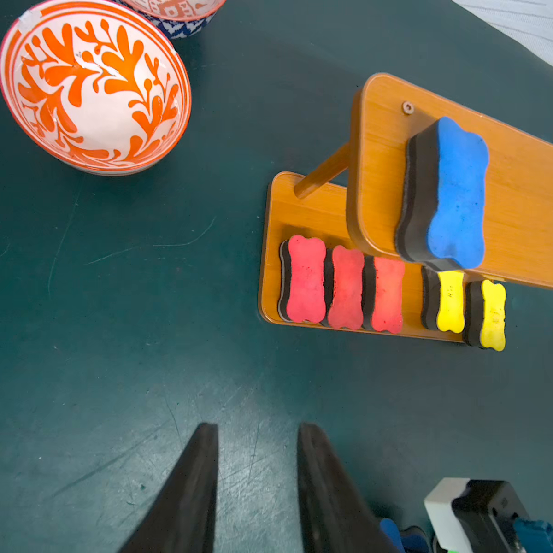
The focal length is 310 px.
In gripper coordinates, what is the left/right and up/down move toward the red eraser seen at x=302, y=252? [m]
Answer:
right: 0.038 m, down: 0.023 m
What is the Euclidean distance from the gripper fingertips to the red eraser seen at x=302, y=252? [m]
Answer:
0.192 m
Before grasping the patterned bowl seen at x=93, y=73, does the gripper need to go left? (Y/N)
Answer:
Y
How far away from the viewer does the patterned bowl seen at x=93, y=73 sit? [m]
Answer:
0.235 m
